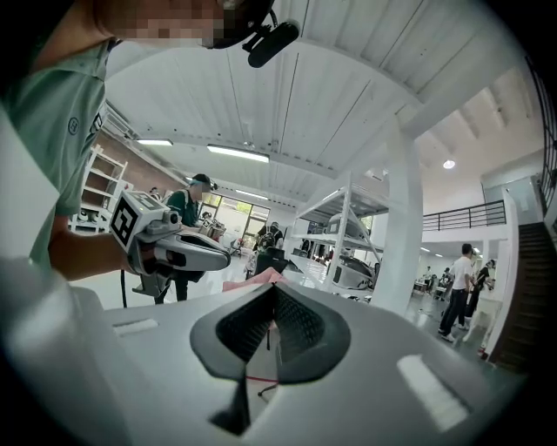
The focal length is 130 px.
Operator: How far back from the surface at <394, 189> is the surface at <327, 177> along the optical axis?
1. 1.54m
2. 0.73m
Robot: 1
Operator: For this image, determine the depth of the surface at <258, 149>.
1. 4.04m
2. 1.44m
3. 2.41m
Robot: 3
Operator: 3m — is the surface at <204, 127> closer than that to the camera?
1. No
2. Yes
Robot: 2
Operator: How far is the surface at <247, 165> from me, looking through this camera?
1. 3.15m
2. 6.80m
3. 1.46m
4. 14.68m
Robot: 1
